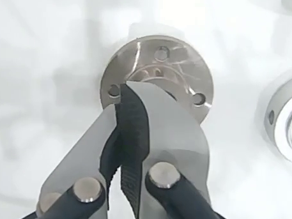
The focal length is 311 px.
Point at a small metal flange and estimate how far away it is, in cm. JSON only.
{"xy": [175, 69], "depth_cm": 15.4}
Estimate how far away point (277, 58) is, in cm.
15.2
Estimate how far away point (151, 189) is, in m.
0.082
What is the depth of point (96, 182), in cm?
8.7
